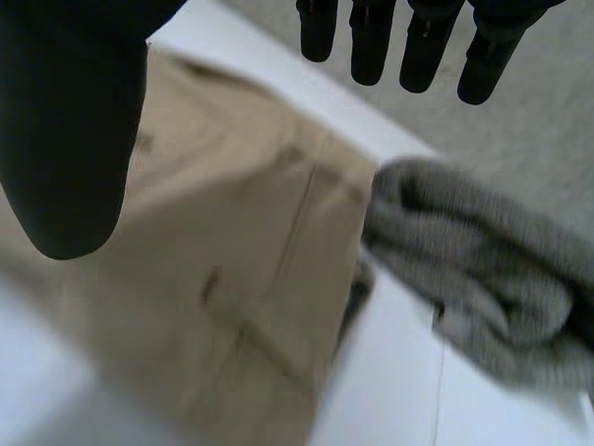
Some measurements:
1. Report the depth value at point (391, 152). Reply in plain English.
Measured from the camera, point (391, 152) is 21.5 in away.
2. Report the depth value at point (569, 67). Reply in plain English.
Measured from the camera, point (569, 67) is 20.6 in away.
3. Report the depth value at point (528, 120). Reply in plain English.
Measured from the camera, point (528, 120) is 22.3 in away.
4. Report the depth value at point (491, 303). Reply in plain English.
Measured from the camera, point (491, 303) is 9.6 in away.
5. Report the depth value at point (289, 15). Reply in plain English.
Measured from the camera, point (289, 15) is 24.9 in away.
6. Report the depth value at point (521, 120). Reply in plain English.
Measured from the camera, point (521, 120) is 22.4 in away.
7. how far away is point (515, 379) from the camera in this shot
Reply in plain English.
From where the picture was taken, point (515, 379) is about 9.4 in away.
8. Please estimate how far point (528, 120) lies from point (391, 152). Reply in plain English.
Taking depth into account, point (528, 120) and point (391, 152) are 8.5 in apart.
